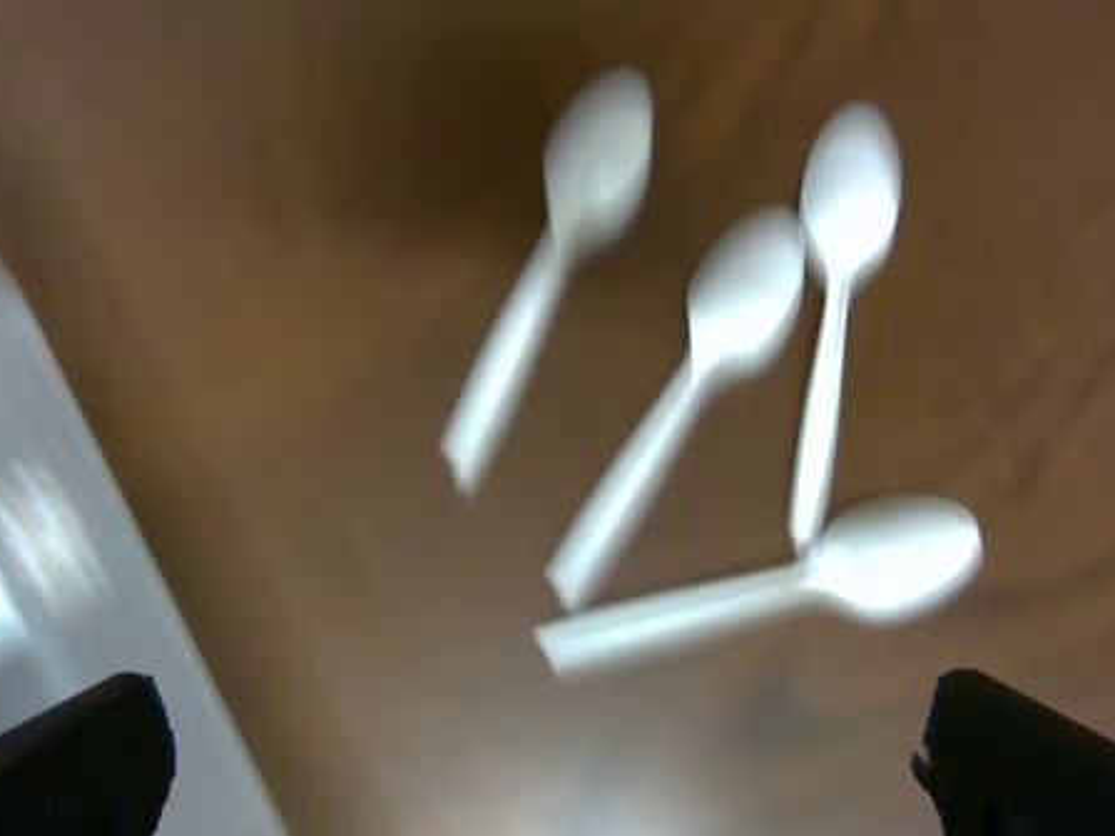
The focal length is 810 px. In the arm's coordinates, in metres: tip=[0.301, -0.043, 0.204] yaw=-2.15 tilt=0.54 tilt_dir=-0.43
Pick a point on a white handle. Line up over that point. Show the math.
White handle: pixel (486, 406)
Spot straight below the gripper: (584, 593)
Gap right in the image ~ -0.039 m
Gap up in the image ~ 0.074 m
Image right, in the arm's axes = (cos(yaw), sin(yaw)) = (cos(-2.15), sin(-2.15)) = (-0.547, -0.837)
Image up, in the arm's axes = (-sin(yaw), cos(yaw)) = (0.837, -0.547)
Move = gap right * image right + gap up * image up = -0.039 * (-0.547, -0.837) + 0.074 * (0.837, -0.547) = (0.083, -0.008) m
Target = tip + move = (0.301, -0.043) + (0.083, -0.008) = (0.384, -0.051) m
Distance to move = sqrt(0.083**2 + (-0.008)**2) = 0.083 m
Already lined up (within 0.02 m)? 0.083 >= 0.02, so no
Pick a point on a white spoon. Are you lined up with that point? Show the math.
White spoon: pixel (897, 558)
Spot straight below the gripper: (584, 593)
Gap right in the image ~ 0.117 m
Gap up in the image ~ 0.015 m
Image right, in the arm's axes = (cos(yaw), sin(yaw)) = (cos(-2.15), sin(-2.15)) = (-0.547, -0.837)
Image up, in the arm's axes = (-sin(yaw), cos(yaw)) = (0.837, -0.547)
Move = gap right * image right + gap up * image up = 0.117 * (-0.547, -0.837) + 0.015 * (0.837, -0.547) = (-0.051, -0.106) m
Target = tip + move = (0.301, -0.043) + (-0.051, -0.106) = (0.250, -0.149) m
Distance to move = sqrt((-0.051)**2 + (-0.106)**2) = 0.118 m
Lined up (within 0.02 m)? 0.118 >= 0.02, so no
